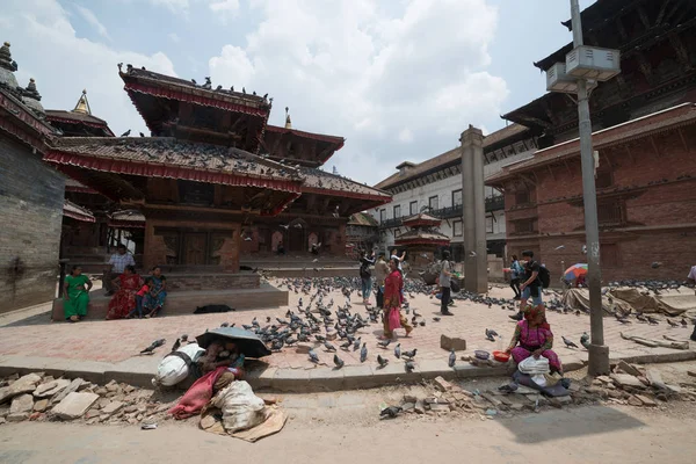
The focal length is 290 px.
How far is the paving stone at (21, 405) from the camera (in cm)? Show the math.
Endpoints: (10, 403), (34, 403)
Real span: about 28.5 cm
Span in the image = 34 - 10 = 24 px
Depth = focal length * real span / span in the image = 290 * 28.5 / 24 = 344.4 cm
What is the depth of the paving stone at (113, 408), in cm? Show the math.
Endpoints: (103, 413), (121, 401)
Real span: about 26.4 cm
Span in the image = sqrt((121 - 103)^2 + (413 - 401)^2) = 22 px
Depth = focal length * real span / span in the image = 290 * 26.4 / 22 = 348.0 cm
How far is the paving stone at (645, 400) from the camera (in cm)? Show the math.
Endpoints: (634, 396), (657, 403)
Real span: about 30.2 cm
Span in the image = sqrt((657 - 634)^2 + (403 - 396)^2) = 24 px
Depth = focal length * real span / span in the image = 290 * 30.2 / 24 = 364.9 cm
